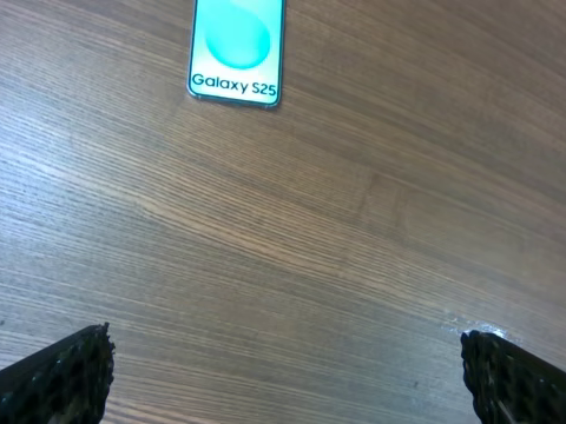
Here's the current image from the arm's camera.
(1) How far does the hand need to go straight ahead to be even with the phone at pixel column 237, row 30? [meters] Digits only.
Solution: 0.257
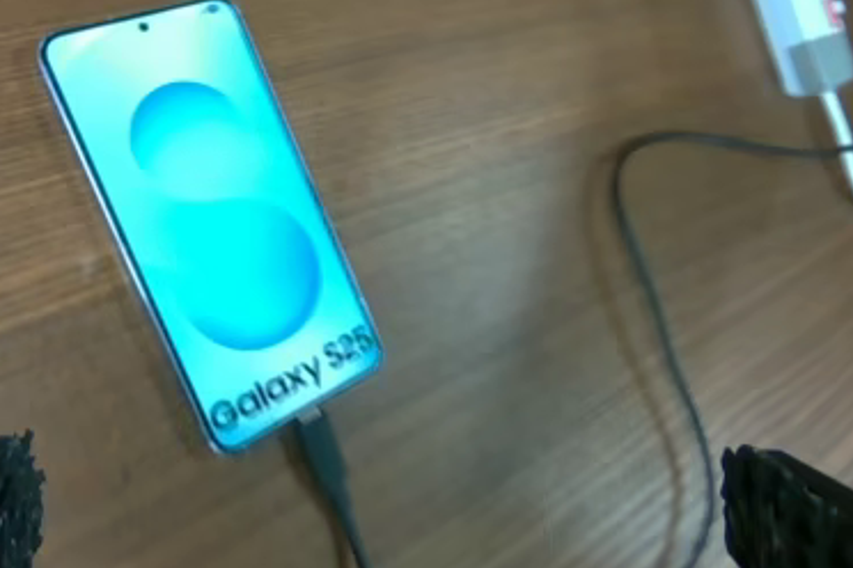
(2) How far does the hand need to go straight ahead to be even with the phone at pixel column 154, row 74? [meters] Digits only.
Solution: 0.170
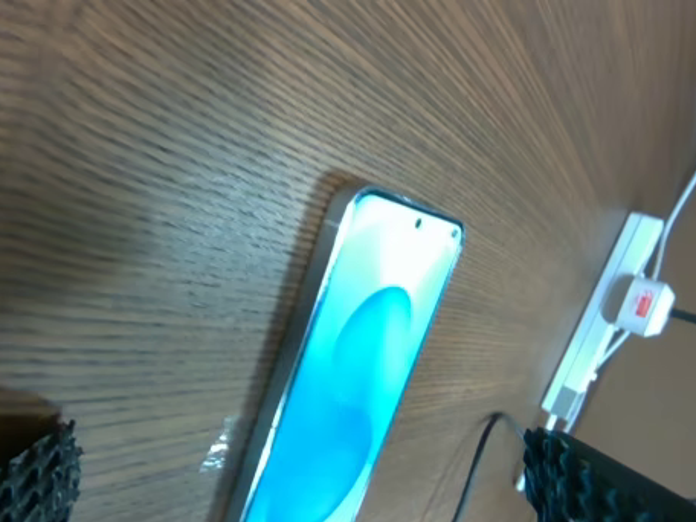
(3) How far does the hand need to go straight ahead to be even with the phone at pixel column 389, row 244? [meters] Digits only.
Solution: 0.063
